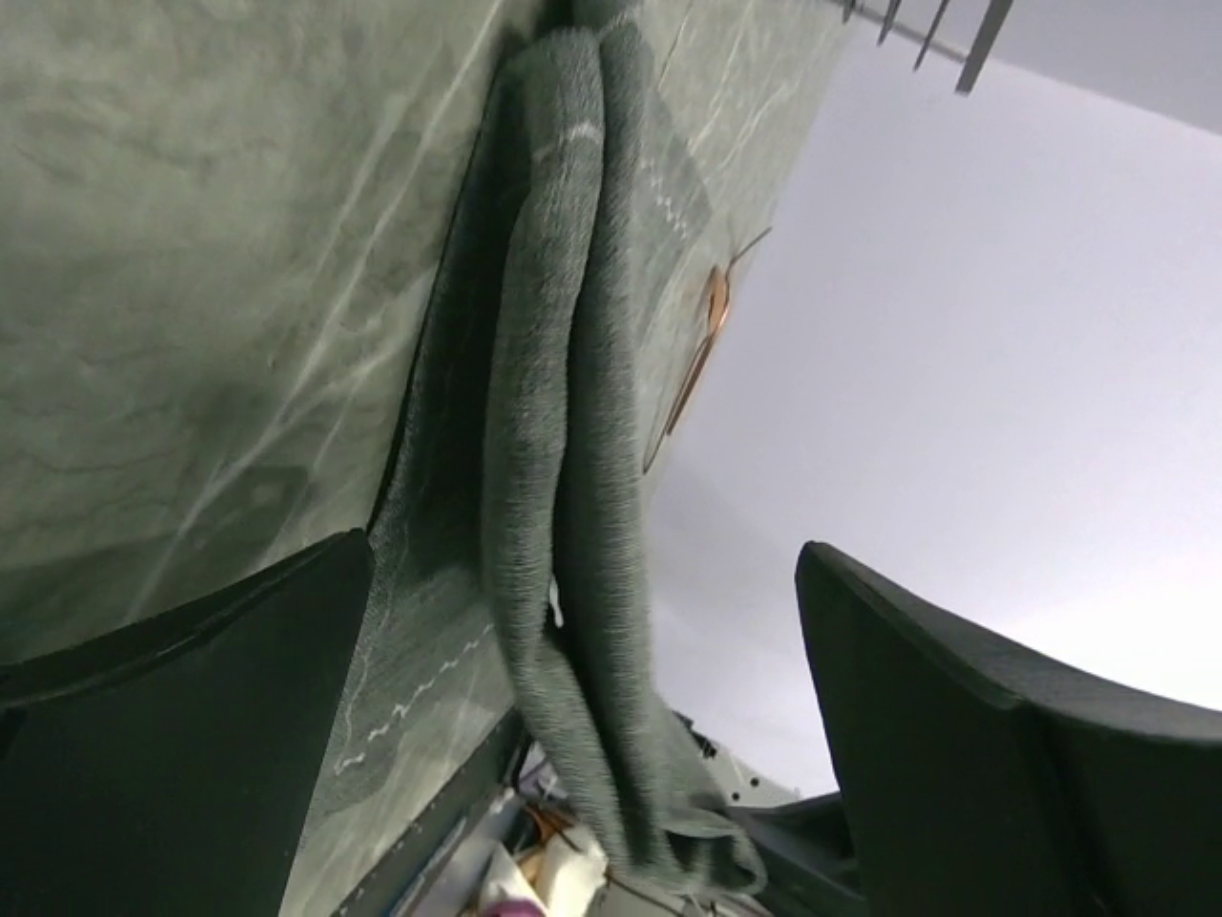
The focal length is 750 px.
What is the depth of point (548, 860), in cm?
88.3
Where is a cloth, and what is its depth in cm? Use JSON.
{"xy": [562, 444], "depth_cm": 16.1}
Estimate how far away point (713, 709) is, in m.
0.946
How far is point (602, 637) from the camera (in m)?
0.176
